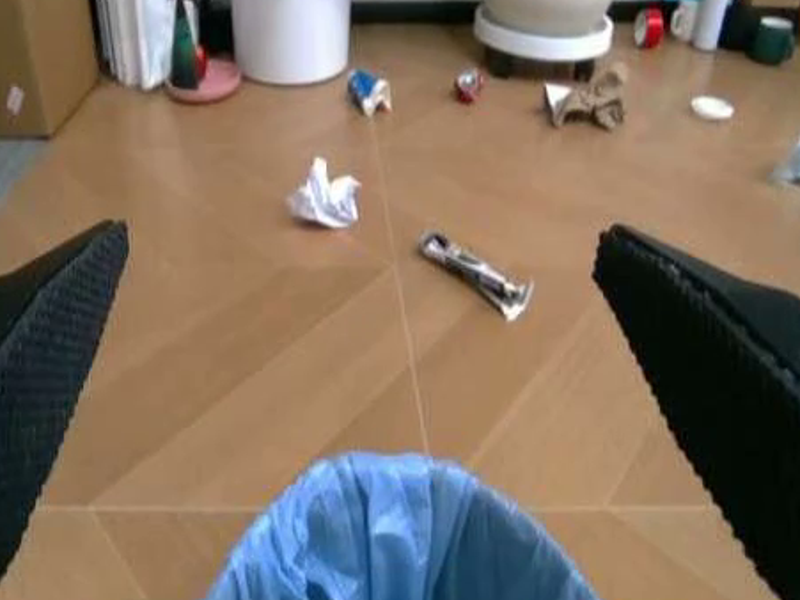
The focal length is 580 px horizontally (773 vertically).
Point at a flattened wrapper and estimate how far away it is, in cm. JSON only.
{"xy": [478, 274], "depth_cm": 94.5}
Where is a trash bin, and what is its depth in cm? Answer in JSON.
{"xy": [400, 538], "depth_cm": 37.9}
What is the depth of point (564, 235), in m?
1.074
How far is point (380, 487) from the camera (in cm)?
37.5
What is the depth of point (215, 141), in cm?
138.2
